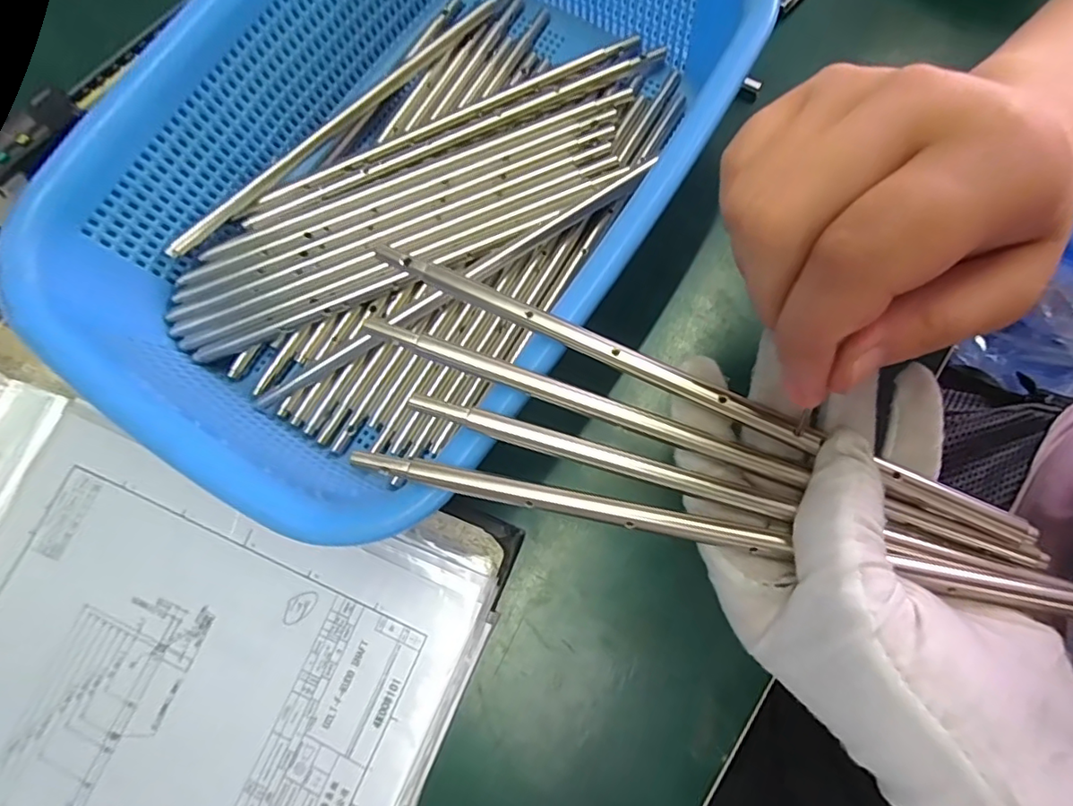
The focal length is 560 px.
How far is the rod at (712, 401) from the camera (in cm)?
17.8
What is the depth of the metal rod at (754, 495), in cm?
17.2
